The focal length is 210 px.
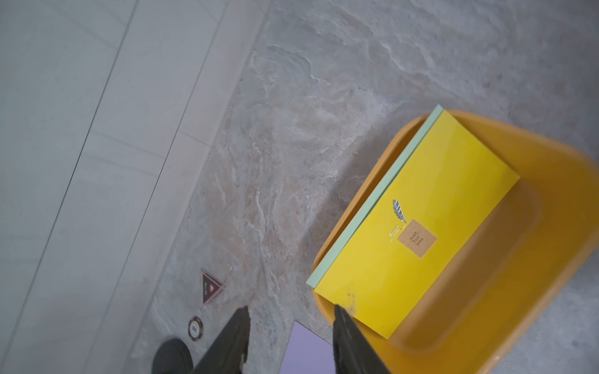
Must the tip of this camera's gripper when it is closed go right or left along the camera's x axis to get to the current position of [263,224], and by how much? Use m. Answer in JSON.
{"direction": "left", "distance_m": 0.052}

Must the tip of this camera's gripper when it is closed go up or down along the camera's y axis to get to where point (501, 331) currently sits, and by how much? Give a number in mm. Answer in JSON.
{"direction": "down", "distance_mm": 52}

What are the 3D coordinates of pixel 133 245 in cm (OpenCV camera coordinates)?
(-32.6, 9.8, 42.9)

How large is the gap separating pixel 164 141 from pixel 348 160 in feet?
1.117

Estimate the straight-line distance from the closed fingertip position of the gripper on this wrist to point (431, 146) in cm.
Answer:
19.4

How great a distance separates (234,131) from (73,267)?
365mm

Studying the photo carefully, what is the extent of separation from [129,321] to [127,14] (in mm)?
563

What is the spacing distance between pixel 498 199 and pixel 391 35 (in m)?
0.253

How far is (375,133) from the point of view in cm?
29.9

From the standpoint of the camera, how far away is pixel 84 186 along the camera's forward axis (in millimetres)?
337

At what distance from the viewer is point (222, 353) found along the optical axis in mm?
66

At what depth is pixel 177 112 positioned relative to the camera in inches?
15.51

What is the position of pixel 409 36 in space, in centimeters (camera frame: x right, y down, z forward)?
(16.5, -21.0, 29.7)

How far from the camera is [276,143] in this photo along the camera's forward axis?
0.377 m

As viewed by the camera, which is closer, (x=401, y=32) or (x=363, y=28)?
(x=401, y=32)

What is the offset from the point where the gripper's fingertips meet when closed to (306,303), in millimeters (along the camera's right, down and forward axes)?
(20, 98, 209)

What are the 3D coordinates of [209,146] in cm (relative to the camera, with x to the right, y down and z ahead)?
(-18.4, -9.7, 46.0)

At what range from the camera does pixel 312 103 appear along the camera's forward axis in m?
0.355

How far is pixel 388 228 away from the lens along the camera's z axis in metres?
0.216

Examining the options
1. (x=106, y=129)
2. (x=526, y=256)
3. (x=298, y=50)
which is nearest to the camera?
(x=526, y=256)

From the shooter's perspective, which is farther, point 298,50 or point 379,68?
point 298,50

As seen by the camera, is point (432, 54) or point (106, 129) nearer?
point (432, 54)

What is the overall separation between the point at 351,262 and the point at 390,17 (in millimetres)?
341

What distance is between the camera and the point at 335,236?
24.2cm

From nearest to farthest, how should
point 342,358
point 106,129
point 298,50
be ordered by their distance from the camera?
point 342,358 < point 106,129 < point 298,50

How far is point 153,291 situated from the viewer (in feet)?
1.565

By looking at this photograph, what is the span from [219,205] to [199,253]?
0.100 metres
